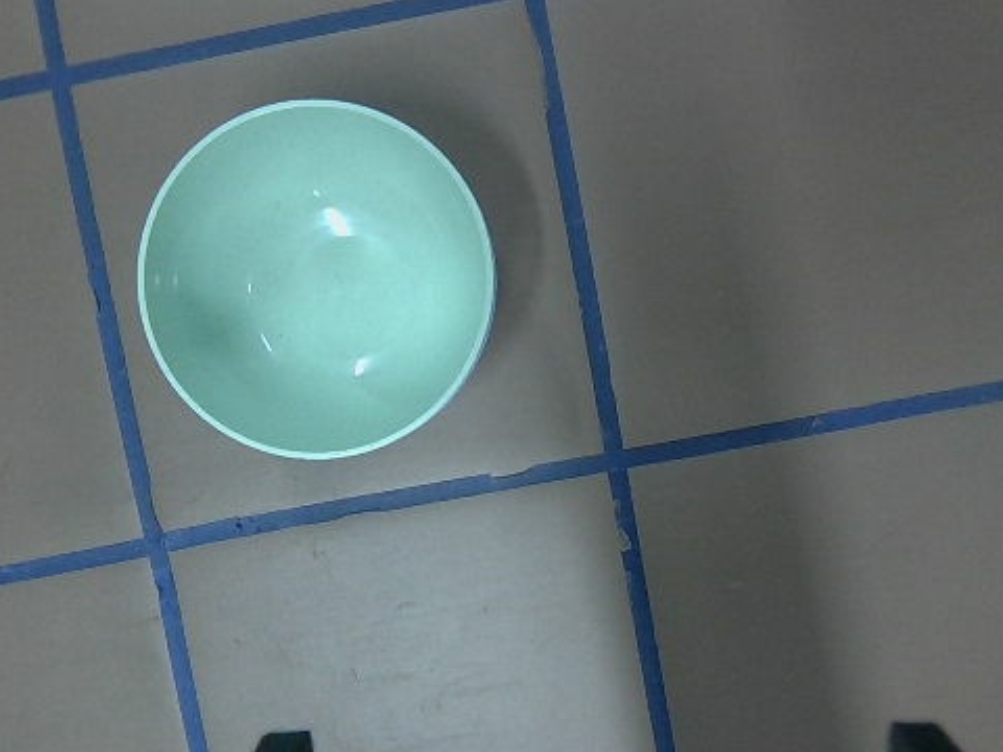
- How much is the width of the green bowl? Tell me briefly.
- For the green bowl, the width is 6.0 inches.
